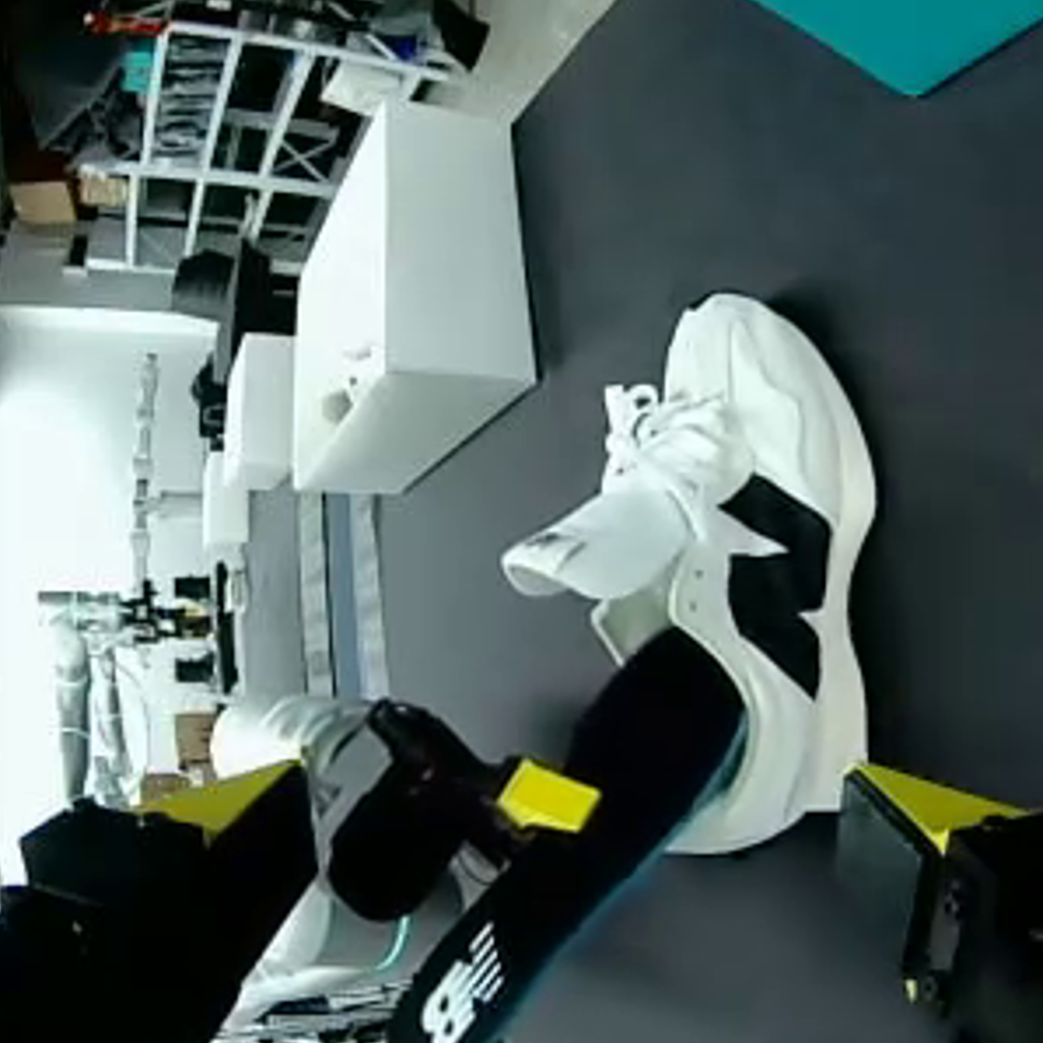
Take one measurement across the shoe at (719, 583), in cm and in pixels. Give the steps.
Real span ≈ 15.4 cm
Edge pixels: (610, 650), (874, 491)
Apparent span = √((874 - 610)² + (650 - 491)²) = 308 px
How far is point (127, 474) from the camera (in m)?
4.129
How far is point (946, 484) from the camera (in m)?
0.312
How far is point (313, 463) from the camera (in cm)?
77.8
